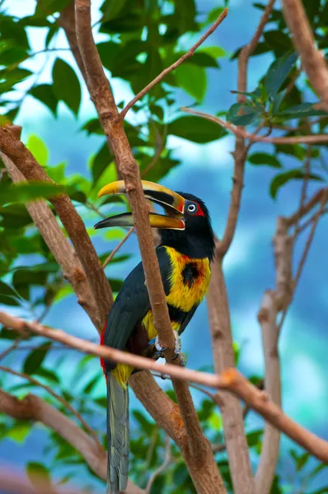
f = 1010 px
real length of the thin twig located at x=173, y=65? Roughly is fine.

7 inches

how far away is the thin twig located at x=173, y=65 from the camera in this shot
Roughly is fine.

47 inches

